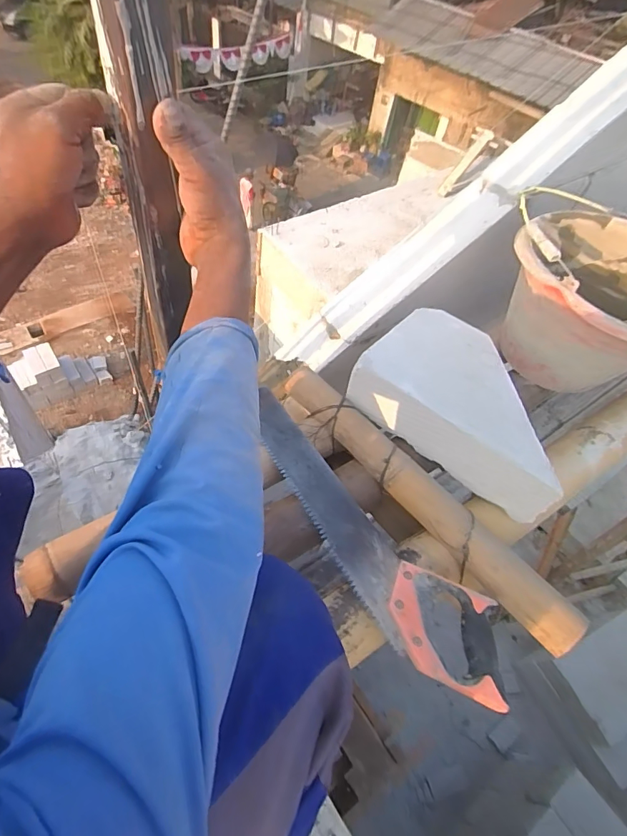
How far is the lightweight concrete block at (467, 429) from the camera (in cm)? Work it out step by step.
Opposite edges: (366, 350), (563, 493)
Physical size ≈ 36.6 cm
Size in the image = sqrt((563 - 366)^2 + (493 - 350)^2) = 243 px
Focal length ≈ 440 px
Distance = focal length * physical size / size in the image = 440 * 36.6 / 243 = 66.3 cm
